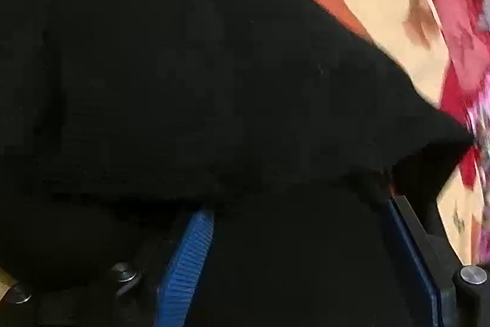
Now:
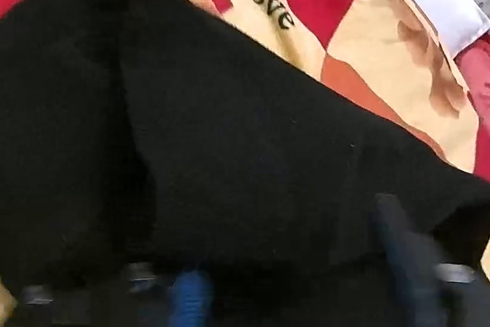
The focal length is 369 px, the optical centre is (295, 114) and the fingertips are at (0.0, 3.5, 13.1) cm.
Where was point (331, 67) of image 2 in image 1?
out of view
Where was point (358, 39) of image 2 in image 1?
out of view
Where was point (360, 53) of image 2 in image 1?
out of view
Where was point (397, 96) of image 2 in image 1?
[372, 17]
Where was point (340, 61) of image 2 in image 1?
out of view
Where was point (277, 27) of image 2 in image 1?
out of view
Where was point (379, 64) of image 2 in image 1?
out of view
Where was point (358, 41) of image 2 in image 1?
out of view
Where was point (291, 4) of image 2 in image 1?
out of view
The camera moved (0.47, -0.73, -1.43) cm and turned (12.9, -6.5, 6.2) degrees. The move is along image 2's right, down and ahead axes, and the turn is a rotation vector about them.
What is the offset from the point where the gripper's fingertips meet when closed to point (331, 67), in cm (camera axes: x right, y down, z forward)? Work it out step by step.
Match in image 1: out of view, so can't triangulate
Depth by eye ≈ 30.9 cm
Right of the camera = (x - centre x) * depth / focal length = (331 - 295) * 30.9 / 369 = 3.0 cm
Down from the camera = (y - centre y) * depth / focal length = (67 - 114) * 30.9 / 369 = -3.9 cm
Offset = (right, down, depth) - fingertips = (3.0, -3.9, 30.9) - (0.0, 3.5, 13.1) = (3.0, -7.4, 17.8) cm
Is that point where the fingertips would close? no
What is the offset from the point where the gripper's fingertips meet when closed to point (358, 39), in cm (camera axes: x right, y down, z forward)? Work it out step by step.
Match in image 1: out of view, so can't triangulate
Depth by eye ≈ 36.0 cm
Right of the camera ≈ 6.3 cm
Down from the camera ≈ -7.6 cm
Offset = (right, down, depth) - fingertips = (6.3, -7.6, 36.0) - (0.0, 3.5, 13.1) = (6.3, -11.1, 22.9) cm
Is that point where the fingertips would close? no
